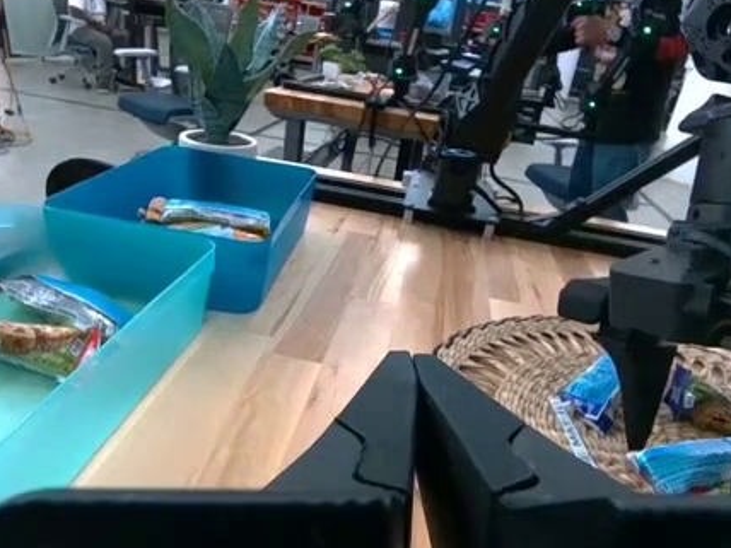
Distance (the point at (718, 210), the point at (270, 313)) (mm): 328
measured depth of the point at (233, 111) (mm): 696
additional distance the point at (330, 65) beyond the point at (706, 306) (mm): 2320
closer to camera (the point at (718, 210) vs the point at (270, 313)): point at (718, 210)
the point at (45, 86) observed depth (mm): 4863
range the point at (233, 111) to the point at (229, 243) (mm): 328
